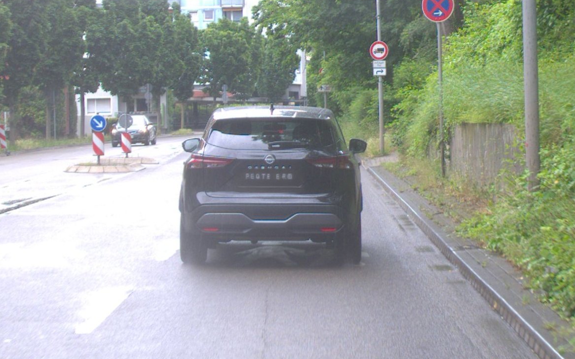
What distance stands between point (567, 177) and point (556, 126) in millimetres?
3107

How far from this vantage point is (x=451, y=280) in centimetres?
1574

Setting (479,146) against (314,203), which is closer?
(314,203)

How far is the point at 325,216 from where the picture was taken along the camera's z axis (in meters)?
15.8

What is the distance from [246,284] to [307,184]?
3.58ft

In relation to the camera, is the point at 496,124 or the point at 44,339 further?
the point at 496,124

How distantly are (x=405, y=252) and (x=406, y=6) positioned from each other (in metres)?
43.8

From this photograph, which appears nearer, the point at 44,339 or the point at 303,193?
the point at 44,339

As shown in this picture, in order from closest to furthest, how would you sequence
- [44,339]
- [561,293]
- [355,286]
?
[44,339]
[561,293]
[355,286]

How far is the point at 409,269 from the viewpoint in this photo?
1654cm

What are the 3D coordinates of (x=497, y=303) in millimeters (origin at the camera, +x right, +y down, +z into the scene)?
(1688, 993, 13628)

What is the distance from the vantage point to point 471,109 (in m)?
27.2

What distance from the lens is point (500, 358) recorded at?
10626mm

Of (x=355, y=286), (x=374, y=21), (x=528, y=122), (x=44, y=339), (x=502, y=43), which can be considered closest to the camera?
(x=44, y=339)

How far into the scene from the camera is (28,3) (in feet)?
257

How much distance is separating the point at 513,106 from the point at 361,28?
43.1 metres

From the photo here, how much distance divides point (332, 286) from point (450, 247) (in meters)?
4.39

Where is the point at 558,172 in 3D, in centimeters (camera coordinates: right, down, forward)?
(266, -7, 1659)

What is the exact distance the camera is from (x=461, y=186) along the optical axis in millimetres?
28023

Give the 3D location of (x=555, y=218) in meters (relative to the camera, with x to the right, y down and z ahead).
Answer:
(2.18, 0.31, 13.82)

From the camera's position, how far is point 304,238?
626 inches

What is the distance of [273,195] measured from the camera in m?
15.8

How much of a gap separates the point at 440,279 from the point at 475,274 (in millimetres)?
353
